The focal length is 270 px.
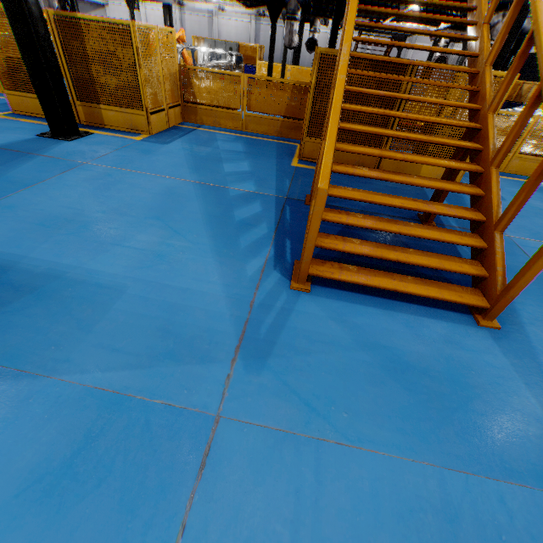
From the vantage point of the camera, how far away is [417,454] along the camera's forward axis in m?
1.93

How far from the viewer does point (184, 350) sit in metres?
2.37

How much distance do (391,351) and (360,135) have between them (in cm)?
564

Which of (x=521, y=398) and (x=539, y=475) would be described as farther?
(x=521, y=398)

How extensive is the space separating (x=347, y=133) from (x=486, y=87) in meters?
3.02

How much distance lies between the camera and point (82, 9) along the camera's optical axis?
2958 cm

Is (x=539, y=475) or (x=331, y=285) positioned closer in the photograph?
(x=539, y=475)

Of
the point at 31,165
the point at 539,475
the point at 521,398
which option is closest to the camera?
the point at 539,475

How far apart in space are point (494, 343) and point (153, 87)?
8739mm

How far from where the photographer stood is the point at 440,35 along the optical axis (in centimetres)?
430

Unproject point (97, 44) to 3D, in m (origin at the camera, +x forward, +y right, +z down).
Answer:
(6.23, -3.98, -5.21)

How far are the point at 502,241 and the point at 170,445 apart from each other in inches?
151

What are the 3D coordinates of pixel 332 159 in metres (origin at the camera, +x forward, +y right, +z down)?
(2.51, 0.56, -1.03)

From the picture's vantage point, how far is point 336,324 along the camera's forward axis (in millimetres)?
2787

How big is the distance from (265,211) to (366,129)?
1.88m

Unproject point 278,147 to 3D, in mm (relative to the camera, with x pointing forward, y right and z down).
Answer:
(7676, 204, -3514)

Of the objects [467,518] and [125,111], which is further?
[125,111]

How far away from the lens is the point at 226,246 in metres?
3.65

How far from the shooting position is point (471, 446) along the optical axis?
6.58ft

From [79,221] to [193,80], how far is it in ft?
21.8

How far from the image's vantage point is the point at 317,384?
88.8 inches

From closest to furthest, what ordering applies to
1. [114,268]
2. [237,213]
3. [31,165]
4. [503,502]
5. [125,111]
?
[503,502], [114,268], [237,213], [31,165], [125,111]

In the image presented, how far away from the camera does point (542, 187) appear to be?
24.1 feet
